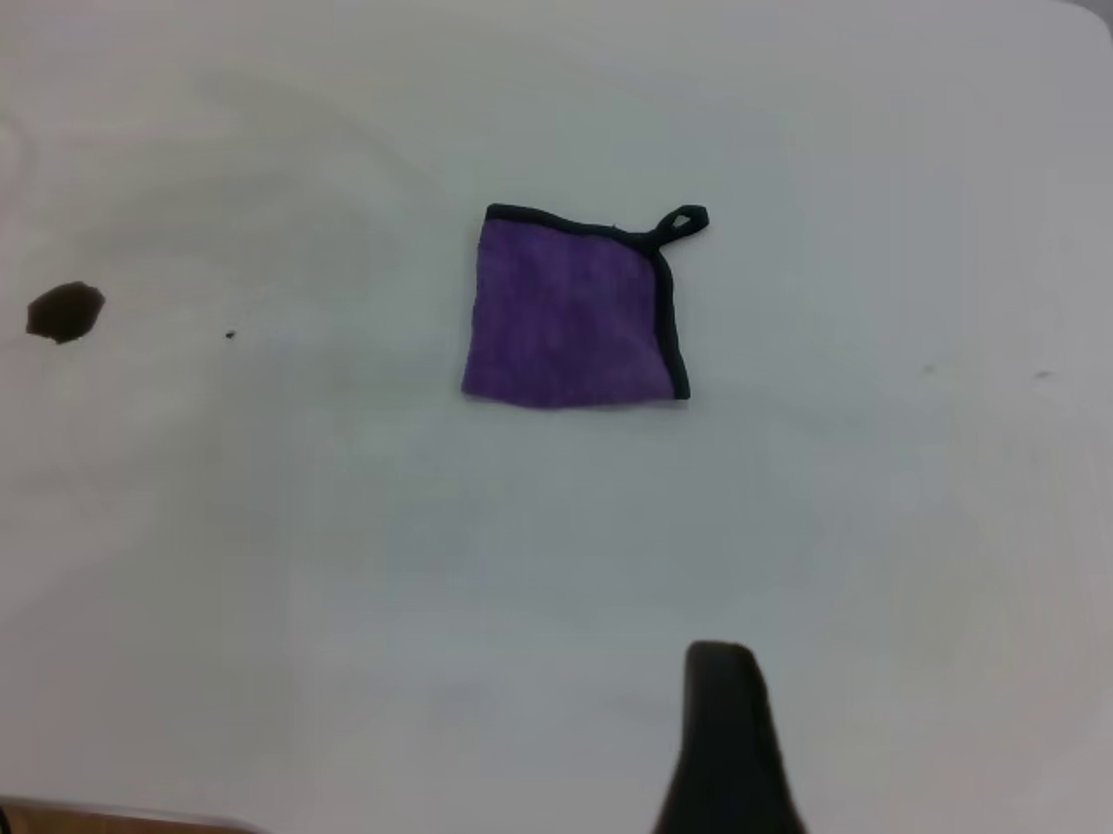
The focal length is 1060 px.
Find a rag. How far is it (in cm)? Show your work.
Position in the image: (571, 313)
Edge pixels: (477, 291), (674, 313)
Size in the image = √((674 − 477)² + (313 − 291)²) = 198 px
Actual size ≈ 10.7 cm
Distance from the camera = focal length × actual size ÷ size in the image = 1060 × 10.7 ÷ 198 = 57.3 cm
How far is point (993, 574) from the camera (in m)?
0.500
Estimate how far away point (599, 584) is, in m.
0.496
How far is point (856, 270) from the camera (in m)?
0.590
